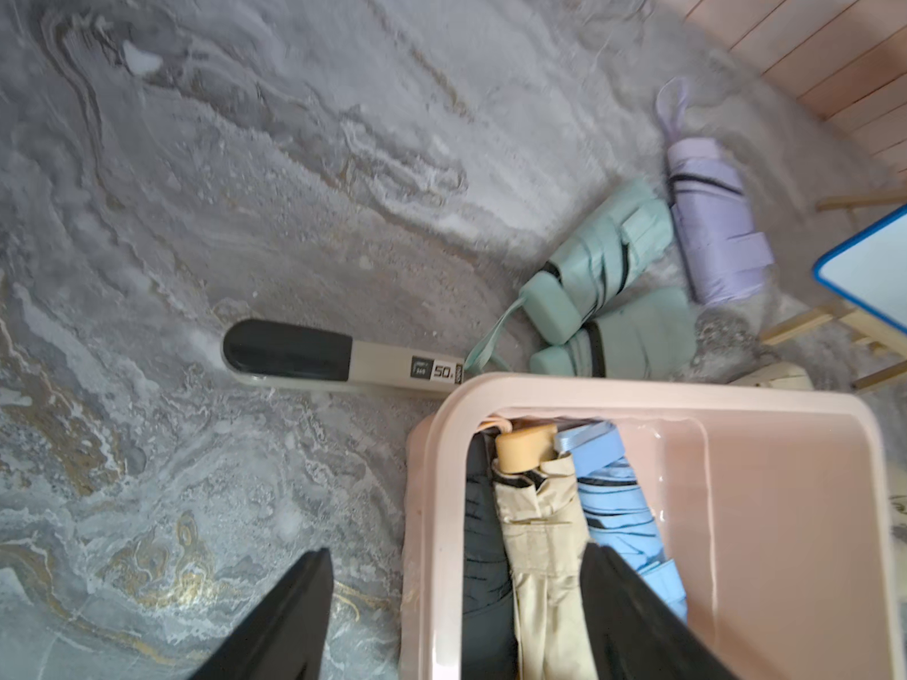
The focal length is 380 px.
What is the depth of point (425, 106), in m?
0.312
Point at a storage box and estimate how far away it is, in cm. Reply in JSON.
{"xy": [758, 467], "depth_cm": 29.2}
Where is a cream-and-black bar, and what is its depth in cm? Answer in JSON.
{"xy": [274, 355], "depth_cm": 20.1}
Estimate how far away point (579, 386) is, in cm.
16.1
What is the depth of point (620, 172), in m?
0.380
